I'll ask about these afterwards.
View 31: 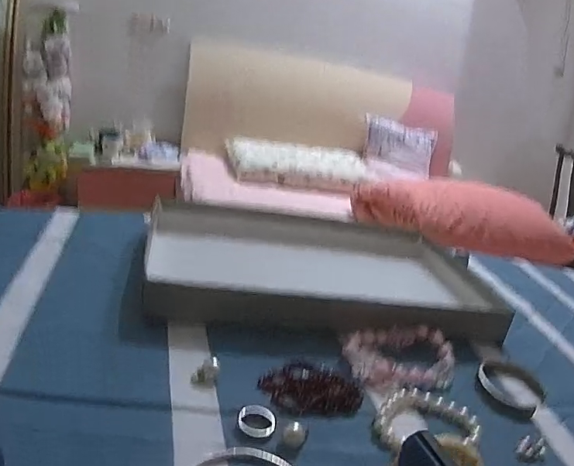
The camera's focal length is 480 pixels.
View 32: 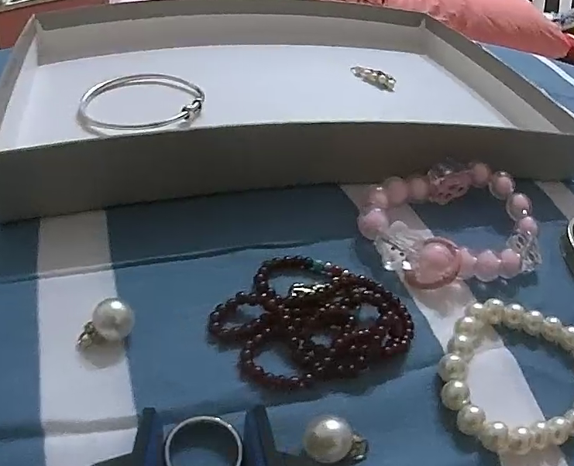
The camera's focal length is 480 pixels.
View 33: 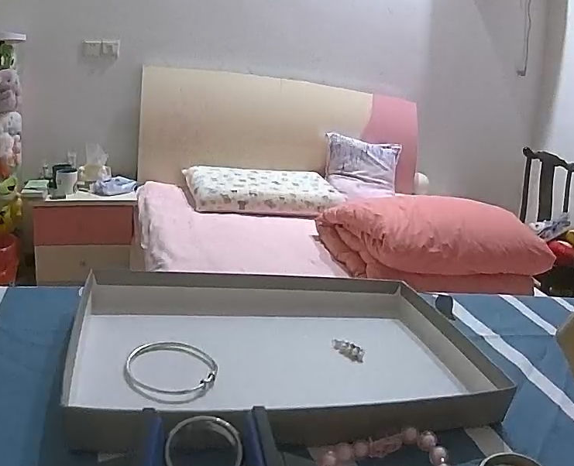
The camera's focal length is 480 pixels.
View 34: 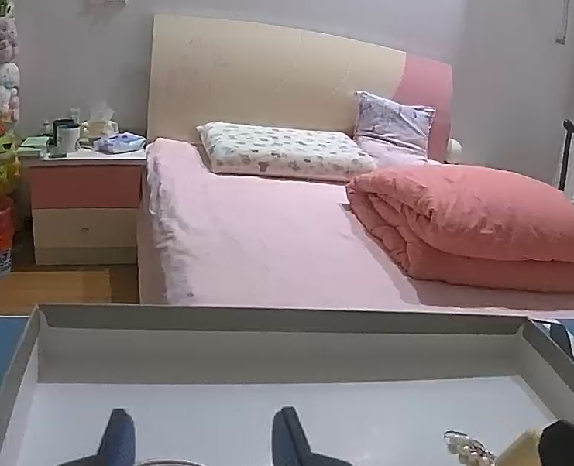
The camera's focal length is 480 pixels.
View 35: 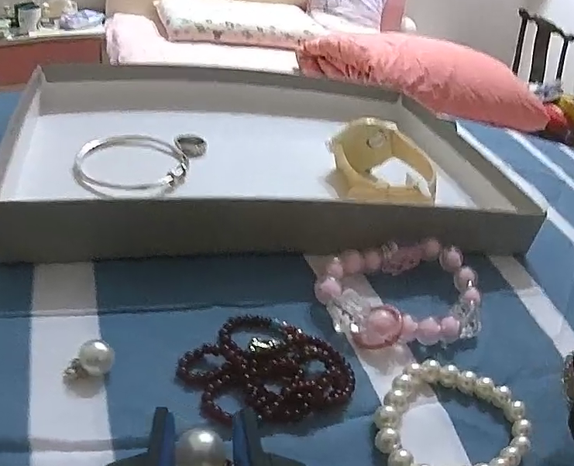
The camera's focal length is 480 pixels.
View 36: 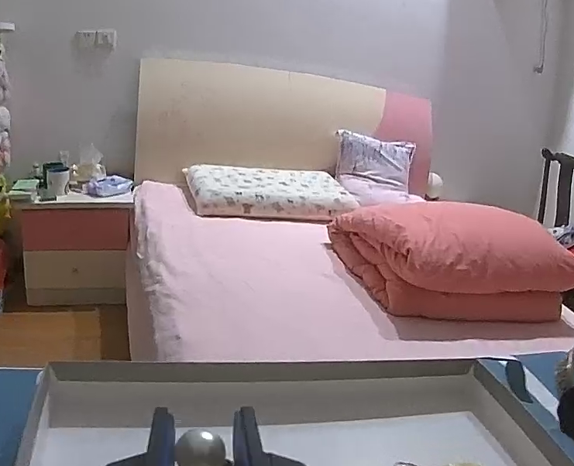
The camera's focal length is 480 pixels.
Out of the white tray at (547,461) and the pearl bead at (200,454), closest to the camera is the pearl bead.
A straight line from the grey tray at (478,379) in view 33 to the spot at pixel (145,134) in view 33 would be 2.05 m long.
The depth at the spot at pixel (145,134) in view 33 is 2.15 m.
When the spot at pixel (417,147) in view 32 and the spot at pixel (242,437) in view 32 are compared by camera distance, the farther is the spot at pixel (417,147) in view 32.
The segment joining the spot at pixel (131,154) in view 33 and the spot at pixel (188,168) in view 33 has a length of 0.30 m.
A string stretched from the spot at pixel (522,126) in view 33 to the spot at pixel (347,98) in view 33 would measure 1.42 m.
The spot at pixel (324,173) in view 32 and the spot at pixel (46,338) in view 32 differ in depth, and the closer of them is the spot at pixel (46,338) in view 32.
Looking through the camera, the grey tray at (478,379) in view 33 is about 0.37 m away.
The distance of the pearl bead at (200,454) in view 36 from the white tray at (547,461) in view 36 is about 0.28 m.
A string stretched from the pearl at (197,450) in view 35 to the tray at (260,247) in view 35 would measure 0.13 m.
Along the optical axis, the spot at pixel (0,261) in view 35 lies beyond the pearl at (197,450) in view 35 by 0.08 m.
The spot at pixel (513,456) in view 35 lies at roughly 0.16 m from the camera.
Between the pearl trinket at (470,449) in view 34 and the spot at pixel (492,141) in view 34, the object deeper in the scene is the spot at pixel (492,141) in view 34.
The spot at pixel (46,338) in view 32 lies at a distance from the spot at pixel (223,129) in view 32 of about 0.10 m.
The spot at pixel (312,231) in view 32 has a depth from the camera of 0.19 m.
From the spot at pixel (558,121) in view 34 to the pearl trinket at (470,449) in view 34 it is 3.14 m.
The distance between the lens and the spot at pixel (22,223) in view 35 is 0.18 m.
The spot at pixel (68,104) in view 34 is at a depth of 1.88 m.
